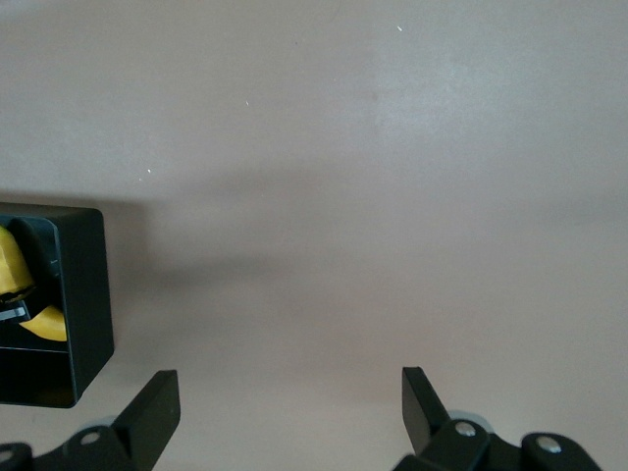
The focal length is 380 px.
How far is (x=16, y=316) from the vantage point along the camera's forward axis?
0.460 m

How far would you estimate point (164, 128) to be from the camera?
0.477m

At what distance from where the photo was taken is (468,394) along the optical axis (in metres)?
0.552

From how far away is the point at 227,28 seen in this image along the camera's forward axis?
17.48 inches

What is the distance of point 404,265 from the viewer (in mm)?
507

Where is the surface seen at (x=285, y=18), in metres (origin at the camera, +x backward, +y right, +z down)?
(-0.438, -0.037, -0.255)

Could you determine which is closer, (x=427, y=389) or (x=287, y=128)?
(x=427, y=389)

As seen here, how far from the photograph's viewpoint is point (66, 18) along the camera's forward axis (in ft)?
1.474

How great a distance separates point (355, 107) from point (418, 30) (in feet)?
0.361

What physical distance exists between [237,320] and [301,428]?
7.91 inches

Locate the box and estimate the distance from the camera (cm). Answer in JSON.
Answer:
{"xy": [83, 304], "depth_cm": 46.8}

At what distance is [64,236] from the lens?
1.375ft

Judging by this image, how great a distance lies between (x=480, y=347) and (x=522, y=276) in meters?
0.117

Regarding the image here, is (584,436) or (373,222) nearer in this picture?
(373,222)

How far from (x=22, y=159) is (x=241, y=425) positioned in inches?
19.19

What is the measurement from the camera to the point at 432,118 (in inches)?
18.07

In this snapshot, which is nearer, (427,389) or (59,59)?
(427,389)

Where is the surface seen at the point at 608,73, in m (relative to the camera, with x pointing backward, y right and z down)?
(-0.437, 0.339, -0.190)
